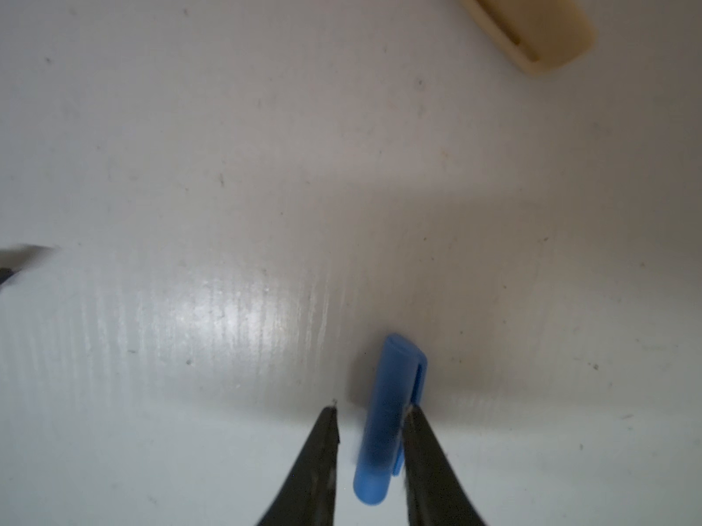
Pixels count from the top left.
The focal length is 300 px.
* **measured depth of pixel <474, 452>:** 114 mm
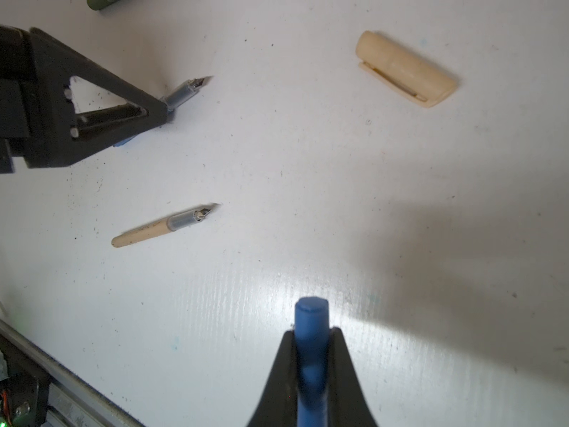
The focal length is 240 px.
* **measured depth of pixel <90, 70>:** 159 mm
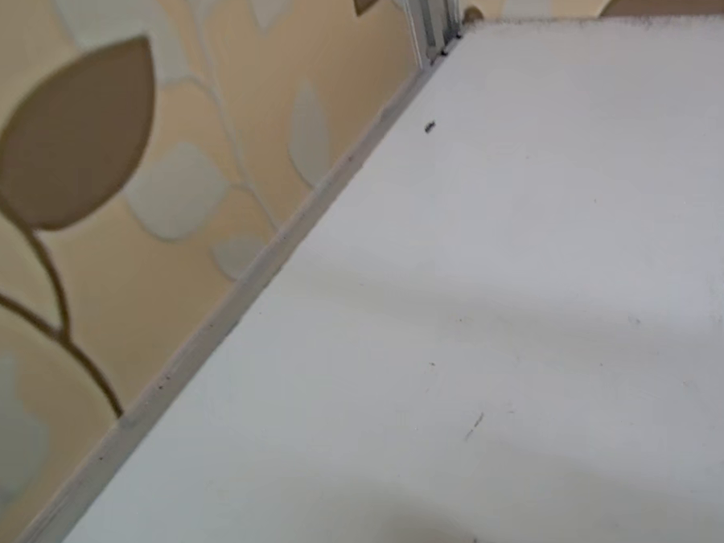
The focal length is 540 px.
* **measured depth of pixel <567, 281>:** 243 mm
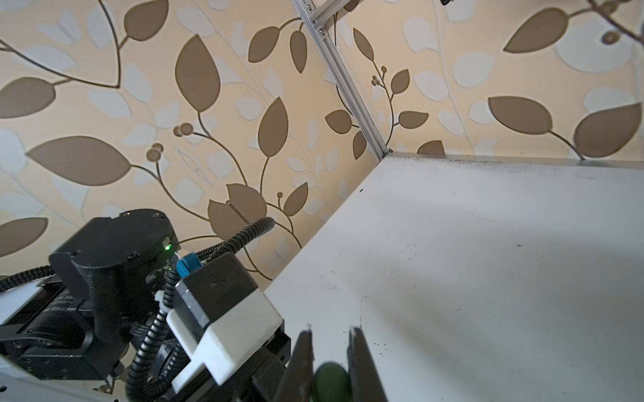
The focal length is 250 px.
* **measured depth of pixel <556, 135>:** 442 mm
